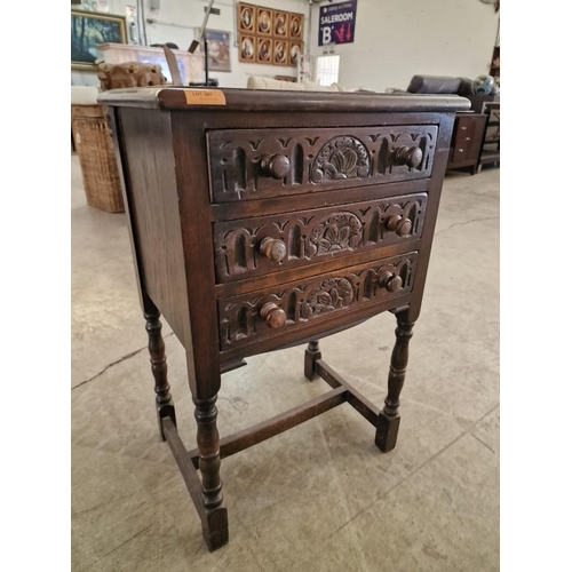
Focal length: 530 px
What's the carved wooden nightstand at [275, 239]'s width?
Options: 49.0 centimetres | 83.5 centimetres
49.0 centimetres
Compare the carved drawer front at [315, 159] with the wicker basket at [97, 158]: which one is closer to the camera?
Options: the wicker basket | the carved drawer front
the carved drawer front
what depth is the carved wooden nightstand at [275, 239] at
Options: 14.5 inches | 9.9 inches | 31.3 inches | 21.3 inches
31.3 inches
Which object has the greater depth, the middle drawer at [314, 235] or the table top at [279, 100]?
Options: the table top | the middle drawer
the middle drawer
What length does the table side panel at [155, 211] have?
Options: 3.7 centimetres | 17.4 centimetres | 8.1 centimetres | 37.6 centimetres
37.6 centimetres
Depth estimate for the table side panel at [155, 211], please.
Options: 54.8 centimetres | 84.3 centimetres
84.3 centimetres
